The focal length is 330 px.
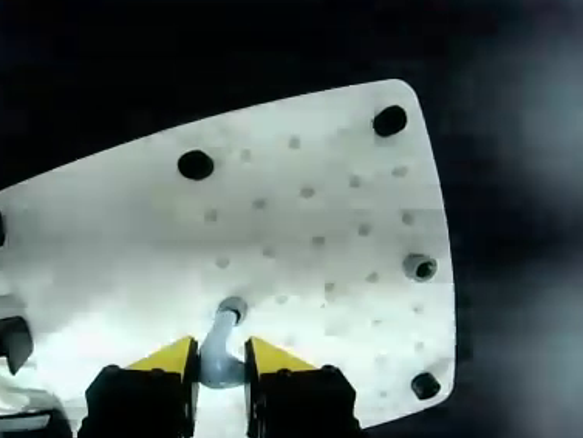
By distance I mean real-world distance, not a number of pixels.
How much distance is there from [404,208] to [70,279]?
155 millimetres

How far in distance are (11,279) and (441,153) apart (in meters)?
0.23

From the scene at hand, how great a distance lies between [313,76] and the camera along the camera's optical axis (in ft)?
0.45

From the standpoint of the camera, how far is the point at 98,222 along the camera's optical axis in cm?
12.6

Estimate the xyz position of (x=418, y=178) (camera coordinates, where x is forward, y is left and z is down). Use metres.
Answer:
(0.135, -0.056, -0.017)

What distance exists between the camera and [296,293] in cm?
13.3

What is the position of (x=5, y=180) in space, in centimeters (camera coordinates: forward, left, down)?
(12.8, 15.5, -2.3)

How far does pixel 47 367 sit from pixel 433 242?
0.20 metres

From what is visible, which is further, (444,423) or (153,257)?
(444,423)

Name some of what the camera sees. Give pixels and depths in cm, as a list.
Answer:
- board [328,205]: 13.2 cm
- small pale earbud [223,324]: 10.7 cm

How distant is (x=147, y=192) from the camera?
0.418 ft

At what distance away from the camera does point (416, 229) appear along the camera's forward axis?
136 millimetres

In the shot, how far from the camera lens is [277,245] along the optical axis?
0.13 m

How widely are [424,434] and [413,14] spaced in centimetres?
22.6

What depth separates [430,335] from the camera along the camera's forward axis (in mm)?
138

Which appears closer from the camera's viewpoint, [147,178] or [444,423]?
[147,178]

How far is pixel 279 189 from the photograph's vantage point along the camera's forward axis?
5.15 inches

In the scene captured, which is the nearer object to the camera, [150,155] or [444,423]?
[150,155]
